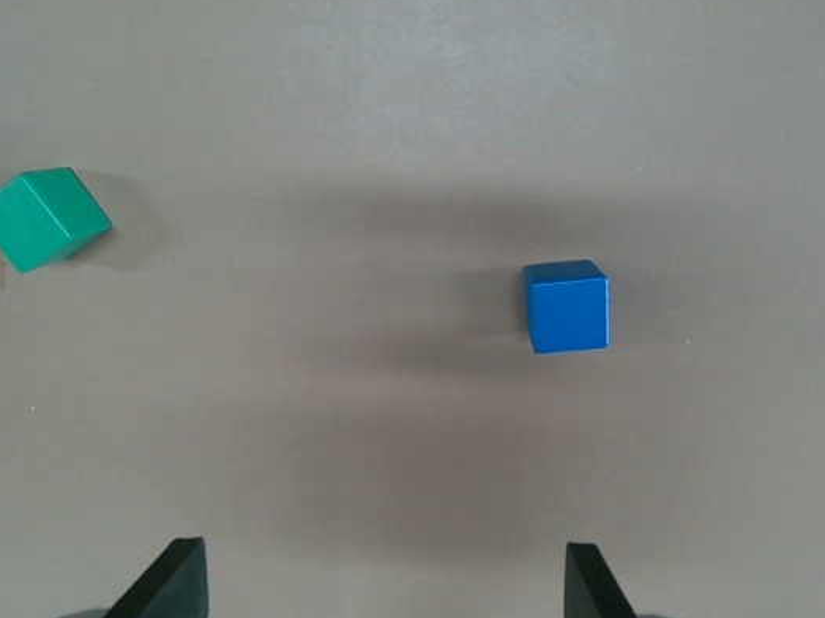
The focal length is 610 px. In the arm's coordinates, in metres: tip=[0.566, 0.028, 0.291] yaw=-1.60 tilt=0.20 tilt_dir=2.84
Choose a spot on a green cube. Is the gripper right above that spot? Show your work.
Green cube: pixel (43, 216)
Where the gripper would land: (433, 291)
Offset right in the image ≈ -0.247 m
Offset up in the image ≈ 0.062 m
Image right, in the arm's axes = (cos(yaw), sin(yaw)) = (cos(-1.60), sin(-1.60)) = (-0.029, -1.000)
Image up, in the arm's axes = (-sin(yaw), cos(yaw)) = (1.000, -0.029)
Move = offset right × image right + offset up × image up = -0.247 × (-0.029, -1.000) + 0.062 × (1.000, -0.029) = (0.069, 0.245) m
Goal = tip + move = (0.566, 0.028) + (0.069, 0.245) = (0.635, 0.273) m
Distance to move = √(0.069² + 0.245²) = 0.255 m
Lined up (within 0.02 m)? 0.255 ≥ 0.02, so no
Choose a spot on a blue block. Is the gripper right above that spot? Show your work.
Blue block: pixel (565, 292)
Where the gripper would land: (433, 291)
Offset right in the image ≈ 0.087 m
Offset up in the image ≈ 0.012 m
Image right, in the arm's axes = (cos(yaw), sin(yaw)) = (cos(-1.60), sin(-1.60)) = (-0.029, -1.000)
Image up, in the arm's axes = (-sin(yaw), cos(yaw)) = (1.000, -0.029)
Move = offset right × image right + offset up × image up = 0.087 × (-0.029, -1.000) + 0.012 × (1.000, -0.029) = (0.009, -0.087) m
Goal = tip + move = (0.566, 0.028) + (0.009, -0.087) = (0.575, -0.059) m
Distance to move = √(0.009² + (-0.087)²) = 0.087 m
Lined up (within 0.02 m)? 0.087 ≥ 0.02, so no
